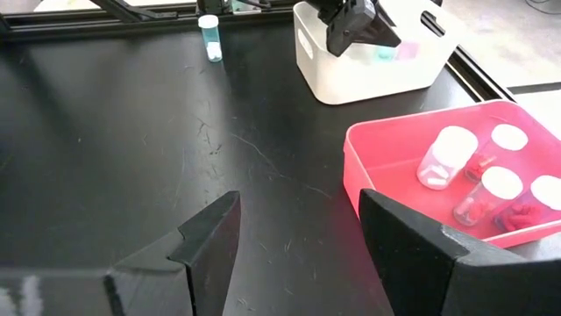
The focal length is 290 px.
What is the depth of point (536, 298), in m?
0.04
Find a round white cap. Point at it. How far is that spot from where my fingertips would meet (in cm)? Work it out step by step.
Where the fingertips would meet: pixel (306, 205), depth ≈ 10.9 cm
Round white cap: pixel (454, 146), depth ≈ 25.4 cm
Ahead = object depth - fingertip depth = 25.4 - 10.9 = 14.5 cm
Right of the fingertips ≈ 14.7 cm
Down from the fingertips ≈ -2.8 cm
Distance = sqrt(ahead^2 + right^2 + down^2) = sqrt(14.5^2 + 14.7^2 + (-2.8)^2) = 20.8 cm
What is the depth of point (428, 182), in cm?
28.6
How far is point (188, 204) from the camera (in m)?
0.28
